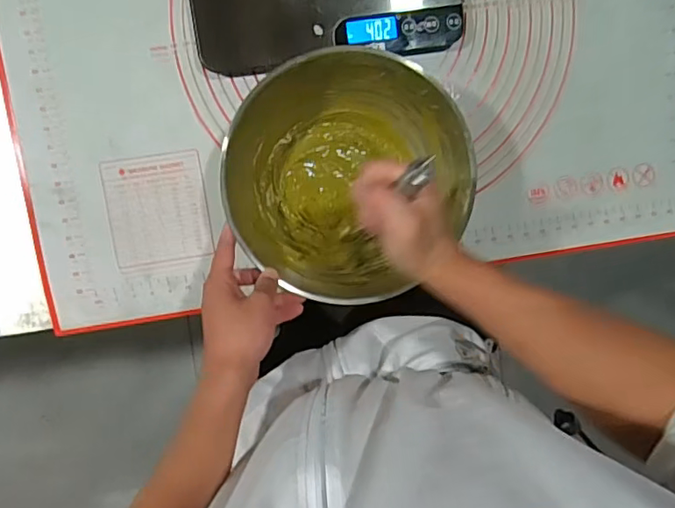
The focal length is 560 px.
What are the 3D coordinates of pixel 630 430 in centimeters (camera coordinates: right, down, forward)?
(20.0, 12.0, 38.0)

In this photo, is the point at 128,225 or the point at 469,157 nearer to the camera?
the point at 469,157

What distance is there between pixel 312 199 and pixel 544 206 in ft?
0.905

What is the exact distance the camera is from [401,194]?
410 mm

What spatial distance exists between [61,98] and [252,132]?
0.228 m

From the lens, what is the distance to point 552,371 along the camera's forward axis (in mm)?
405

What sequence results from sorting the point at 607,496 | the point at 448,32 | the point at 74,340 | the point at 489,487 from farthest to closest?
the point at 74,340
the point at 448,32
the point at 489,487
the point at 607,496

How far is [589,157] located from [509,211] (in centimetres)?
11.5

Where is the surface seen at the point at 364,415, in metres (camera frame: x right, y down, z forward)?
(0.019, 0.113, 0.389)

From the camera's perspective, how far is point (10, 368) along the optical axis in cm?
141.3

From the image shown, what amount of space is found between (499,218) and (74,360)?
1186mm

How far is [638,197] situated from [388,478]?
1.688 ft

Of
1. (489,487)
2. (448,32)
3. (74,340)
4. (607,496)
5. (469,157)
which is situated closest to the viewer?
(607,496)

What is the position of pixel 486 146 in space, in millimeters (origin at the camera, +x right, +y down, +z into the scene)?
(171, -123, 637)

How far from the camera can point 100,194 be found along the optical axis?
61.6cm

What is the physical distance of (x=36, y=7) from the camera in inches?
23.48

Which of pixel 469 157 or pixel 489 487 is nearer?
pixel 489 487

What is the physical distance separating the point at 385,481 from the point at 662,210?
20.96 inches

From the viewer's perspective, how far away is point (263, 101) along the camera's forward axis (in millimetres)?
532

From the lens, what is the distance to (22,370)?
1417mm

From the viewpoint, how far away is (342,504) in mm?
318

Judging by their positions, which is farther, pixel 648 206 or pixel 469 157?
pixel 648 206

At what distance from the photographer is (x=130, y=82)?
612mm
